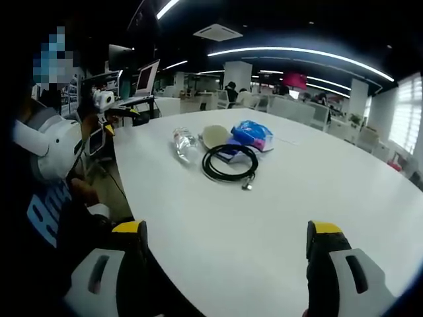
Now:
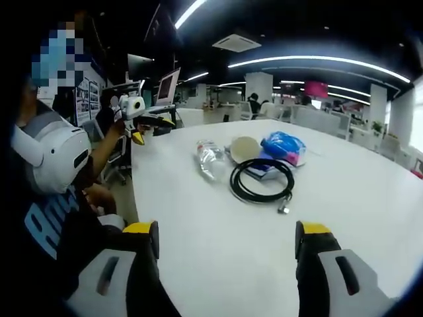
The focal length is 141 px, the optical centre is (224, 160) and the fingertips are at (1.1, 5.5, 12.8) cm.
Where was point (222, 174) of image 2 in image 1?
[195, 158]
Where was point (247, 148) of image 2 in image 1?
[218, 135]
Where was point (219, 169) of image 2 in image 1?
[193, 153]
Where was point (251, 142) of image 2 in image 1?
[222, 130]
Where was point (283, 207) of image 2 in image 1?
[246, 184]
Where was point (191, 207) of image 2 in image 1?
[169, 186]
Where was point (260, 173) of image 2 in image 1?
[228, 156]
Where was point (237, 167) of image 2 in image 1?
[208, 152]
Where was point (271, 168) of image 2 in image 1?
[239, 153]
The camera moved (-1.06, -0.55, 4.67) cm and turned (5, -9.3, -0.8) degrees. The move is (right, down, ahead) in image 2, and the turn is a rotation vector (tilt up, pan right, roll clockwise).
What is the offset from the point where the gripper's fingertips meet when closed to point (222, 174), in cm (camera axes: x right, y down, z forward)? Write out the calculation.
Same point in image 1: (195, 158)
Lens distortion: small
Without the rotation = (195, 158) rotated by (-5, 9.3, 0.8) degrees = (218, 170)
Disparity in x = 218 − 222 = -4 px, too small to triangulate
Depth by eye ≈ 27.9 cm
Right of the camera = (x − centre x) × depth ÷ focal length = (222 − 224) × 27.9 ÷ 141 = -0.4 cm
Down from the camera = (y − centre y) × depth ÷ focal length = (174 − 160) × 27.9 ÷ 141 = 2.8 cm
Offset = (right, down, depth) − fingertips = (-0.4, 2.8, 27.9) − (1.1, 5.5, 12.8) = (-1.5, -2.7, 15.1) cm
Between the fingers? no
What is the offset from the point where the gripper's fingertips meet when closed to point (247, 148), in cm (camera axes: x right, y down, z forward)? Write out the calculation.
Same point in image 1: (218, 135)
Lens distortion: small
Without the rotation = (218, 135) rotated by (-5, 9.3, 0.8) degrees = (241, 148)
Disparity in x = 241 − 247 = -6 px, too small to triangulate
Depth by eye ≈ 32.9 cm
Right of the camera ≈ 5.5 cm
Down from the camera ≈ -2.7 cm
Offset = (right, down, depth) − fingertips = (5.5, -2.7, 32.9) − (1.1, 5.5, 12.8) = (4.4, -8.2, 20.1) cm
Between the fingers? no
